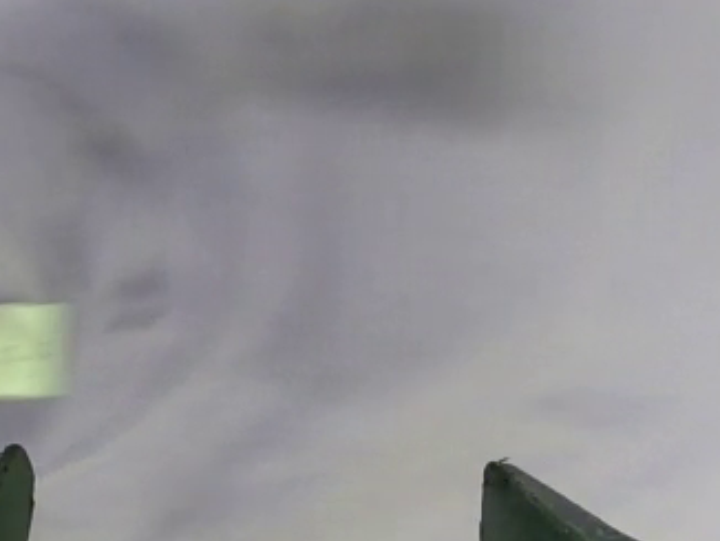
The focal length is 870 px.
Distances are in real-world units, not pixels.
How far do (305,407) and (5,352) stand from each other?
91mm

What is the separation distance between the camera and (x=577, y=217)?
0.263m

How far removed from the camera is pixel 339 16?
21.0 cm

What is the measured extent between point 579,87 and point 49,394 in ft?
0.546

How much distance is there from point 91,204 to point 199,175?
28 millimetres

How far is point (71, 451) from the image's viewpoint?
0.808ft

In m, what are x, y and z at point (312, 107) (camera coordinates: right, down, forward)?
(-0.012, -0.040, 0.219)

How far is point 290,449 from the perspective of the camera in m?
0.273

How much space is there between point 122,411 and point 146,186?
71 millimetres

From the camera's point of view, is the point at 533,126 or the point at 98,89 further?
the point at 533,126

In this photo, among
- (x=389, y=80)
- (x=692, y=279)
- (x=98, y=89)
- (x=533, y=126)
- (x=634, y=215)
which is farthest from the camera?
(x=692, y=279)

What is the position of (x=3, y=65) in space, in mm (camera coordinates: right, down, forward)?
(-78, -45, 190)

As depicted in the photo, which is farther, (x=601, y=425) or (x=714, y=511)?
(x=714, y=511)

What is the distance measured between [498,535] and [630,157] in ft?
0.500

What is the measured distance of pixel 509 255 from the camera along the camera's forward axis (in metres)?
0.262

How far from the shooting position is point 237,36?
204 millimetres

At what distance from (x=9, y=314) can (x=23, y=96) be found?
0.058 metres

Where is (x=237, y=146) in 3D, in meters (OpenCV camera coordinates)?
(-0.031, -0.030, 0.218)

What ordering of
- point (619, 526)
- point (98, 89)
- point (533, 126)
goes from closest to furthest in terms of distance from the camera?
point (98, 89) → point (533, 126) → point (619, 526)

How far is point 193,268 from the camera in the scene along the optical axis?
230mm

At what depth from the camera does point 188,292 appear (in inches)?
9.18

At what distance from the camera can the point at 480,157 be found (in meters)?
0.242

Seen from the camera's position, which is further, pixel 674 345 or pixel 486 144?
pixel 674 345
